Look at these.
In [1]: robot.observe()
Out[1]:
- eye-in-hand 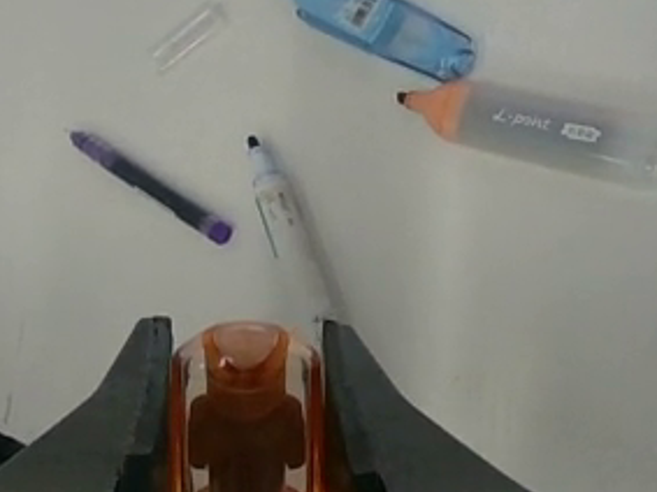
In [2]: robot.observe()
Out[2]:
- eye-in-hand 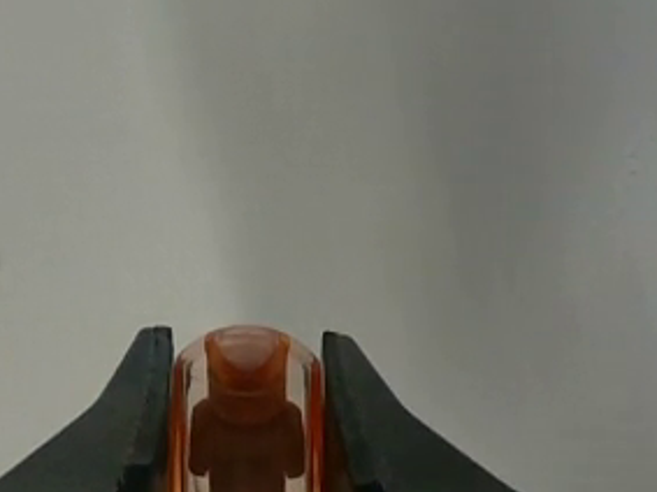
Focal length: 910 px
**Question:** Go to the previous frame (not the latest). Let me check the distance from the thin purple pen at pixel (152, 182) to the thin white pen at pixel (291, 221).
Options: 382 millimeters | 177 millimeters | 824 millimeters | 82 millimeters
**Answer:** 82 millimeters

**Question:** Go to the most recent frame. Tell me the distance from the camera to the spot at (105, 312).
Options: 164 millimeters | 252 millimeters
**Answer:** 252 millimeters

